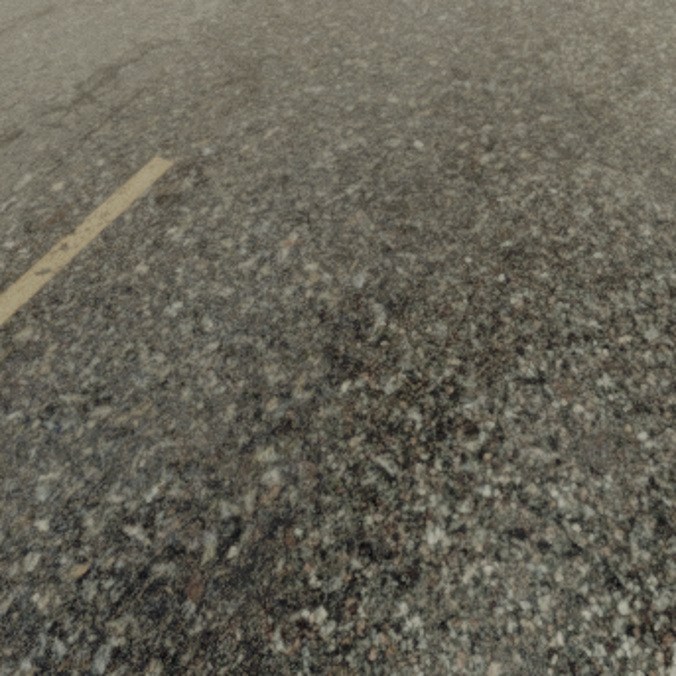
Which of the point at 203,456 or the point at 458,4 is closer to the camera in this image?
the point at 203,456

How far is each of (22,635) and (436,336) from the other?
84.3 inches

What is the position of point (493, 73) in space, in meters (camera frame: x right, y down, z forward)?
(1.17, -1.98, 4.42)

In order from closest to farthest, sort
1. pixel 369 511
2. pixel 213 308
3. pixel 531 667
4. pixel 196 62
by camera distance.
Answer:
pixel 531 667
pixel 369 511
pixel 213 308
pixel 196 62

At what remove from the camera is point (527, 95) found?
14.0 feet

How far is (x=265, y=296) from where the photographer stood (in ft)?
11.5

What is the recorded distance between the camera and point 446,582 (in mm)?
2702

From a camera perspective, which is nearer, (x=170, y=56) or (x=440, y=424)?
(x=440, y=424)

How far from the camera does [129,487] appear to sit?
9.82 feet

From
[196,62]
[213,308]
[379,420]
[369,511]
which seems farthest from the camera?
[196,62]

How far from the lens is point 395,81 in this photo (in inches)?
176

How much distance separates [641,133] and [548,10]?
5.35 ft

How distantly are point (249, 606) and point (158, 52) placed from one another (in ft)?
14.1

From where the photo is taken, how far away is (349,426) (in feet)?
10.1

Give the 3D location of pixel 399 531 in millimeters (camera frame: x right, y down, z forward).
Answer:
(259, 772, 2813)

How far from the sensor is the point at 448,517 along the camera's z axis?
111 inches

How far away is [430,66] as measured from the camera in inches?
178

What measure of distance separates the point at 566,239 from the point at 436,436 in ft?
4.70

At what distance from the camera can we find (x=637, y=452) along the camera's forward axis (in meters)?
2.92

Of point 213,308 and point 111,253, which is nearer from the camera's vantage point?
point 213,308

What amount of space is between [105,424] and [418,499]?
1.51 m

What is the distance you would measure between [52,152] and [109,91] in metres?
0.76

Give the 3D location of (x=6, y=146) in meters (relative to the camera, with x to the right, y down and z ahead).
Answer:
(-2.42, -1.41, 4.49)
